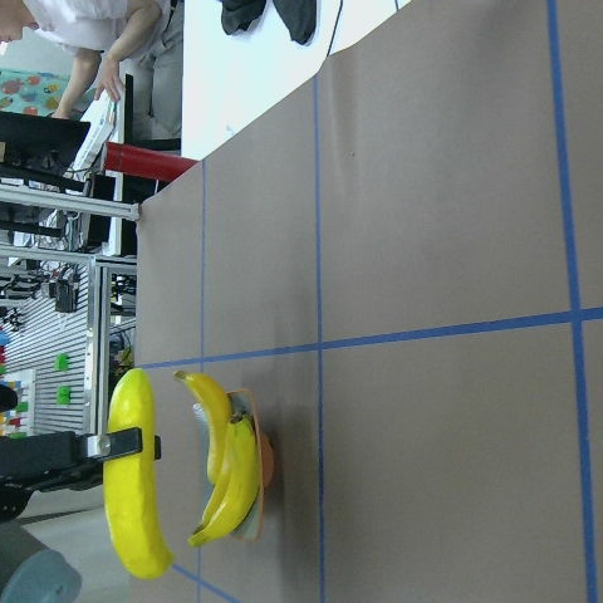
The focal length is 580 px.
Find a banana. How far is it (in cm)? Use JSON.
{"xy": [128, 476], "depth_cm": 52.5}
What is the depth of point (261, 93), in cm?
121.3
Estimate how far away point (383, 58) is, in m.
0.735
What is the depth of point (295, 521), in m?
0.830
